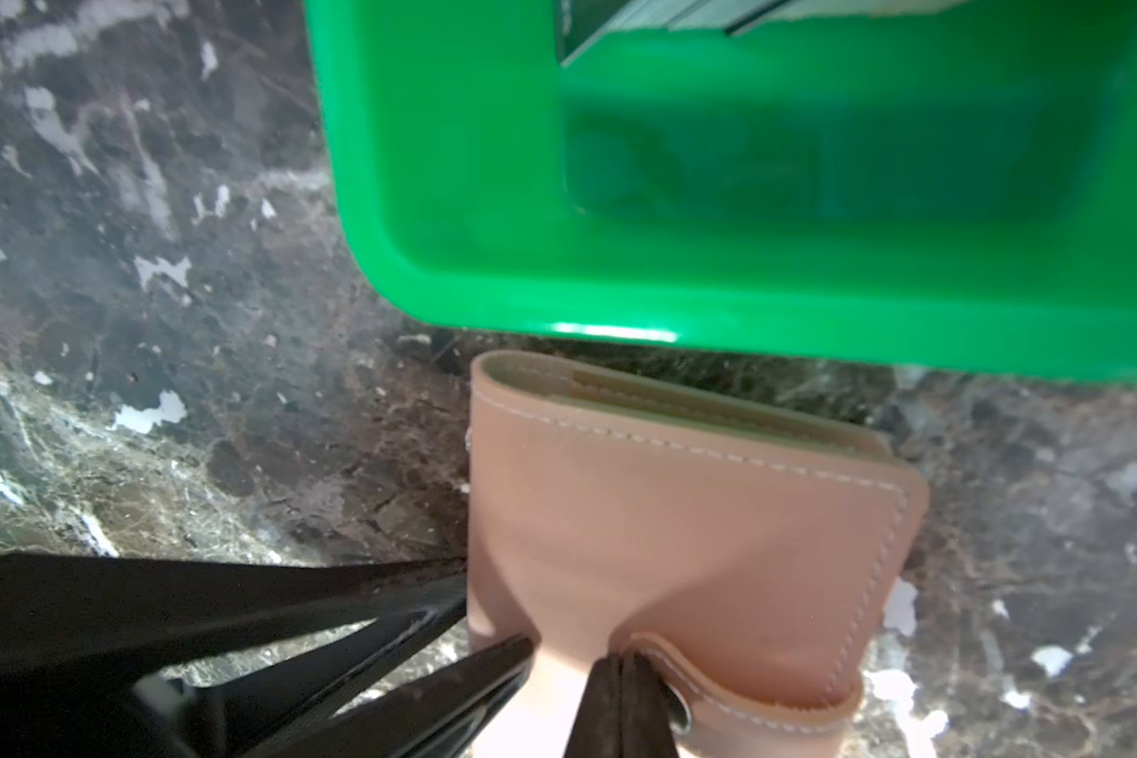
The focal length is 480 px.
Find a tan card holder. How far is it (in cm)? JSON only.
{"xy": [699, 528], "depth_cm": 7.9}
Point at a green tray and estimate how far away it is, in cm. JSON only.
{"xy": [1000, 184], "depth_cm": 6.6}
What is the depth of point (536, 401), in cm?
8.1
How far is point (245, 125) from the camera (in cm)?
9.7
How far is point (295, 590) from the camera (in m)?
0.086
